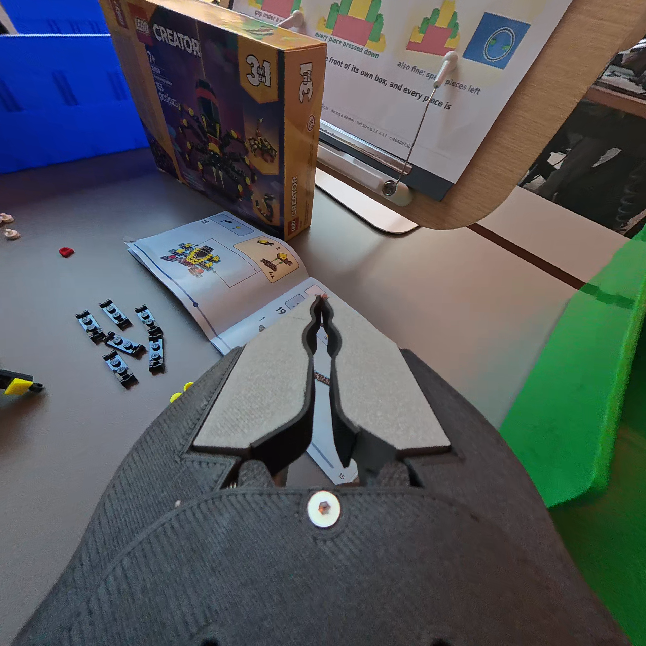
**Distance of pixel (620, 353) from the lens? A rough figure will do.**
Its depth is about 4 in.

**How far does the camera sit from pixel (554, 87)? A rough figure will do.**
7 in.

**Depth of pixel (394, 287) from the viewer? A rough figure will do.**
Roughly 10 in.

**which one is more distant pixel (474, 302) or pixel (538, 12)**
Looks like pixel (474, 302).

